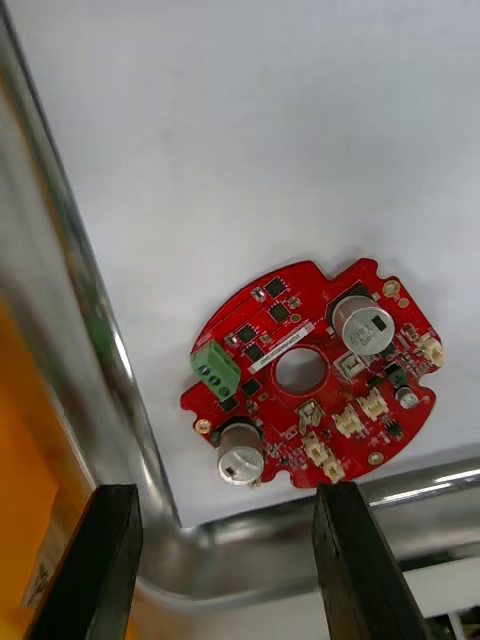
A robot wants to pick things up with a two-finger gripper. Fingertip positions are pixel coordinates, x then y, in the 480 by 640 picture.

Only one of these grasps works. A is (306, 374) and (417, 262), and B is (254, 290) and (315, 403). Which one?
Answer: A

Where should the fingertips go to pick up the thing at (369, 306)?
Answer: [[312, 355], [402, 278]]

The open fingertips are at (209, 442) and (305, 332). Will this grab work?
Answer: No

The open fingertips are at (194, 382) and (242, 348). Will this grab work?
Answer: Yes

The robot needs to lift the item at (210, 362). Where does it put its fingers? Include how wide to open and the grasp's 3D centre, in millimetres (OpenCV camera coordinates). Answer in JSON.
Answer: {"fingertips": [[185, 390], [252, 337]], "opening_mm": 31, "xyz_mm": [-4, 19, 137]}

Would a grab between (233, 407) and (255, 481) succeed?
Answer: Yes

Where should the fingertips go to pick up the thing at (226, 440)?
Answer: [[189, 447], [291, 445]]

